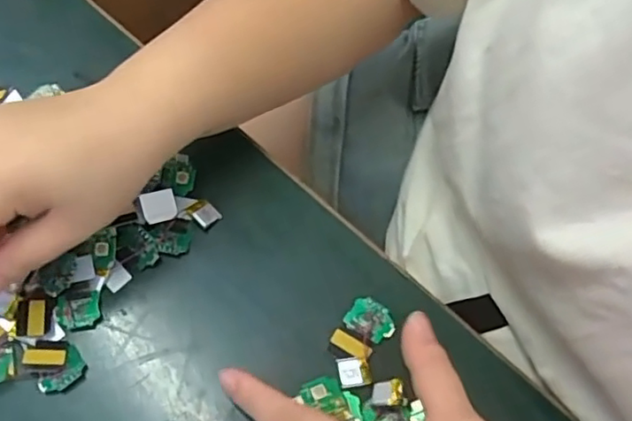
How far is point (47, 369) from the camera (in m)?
0.319
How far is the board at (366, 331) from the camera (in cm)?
33.3
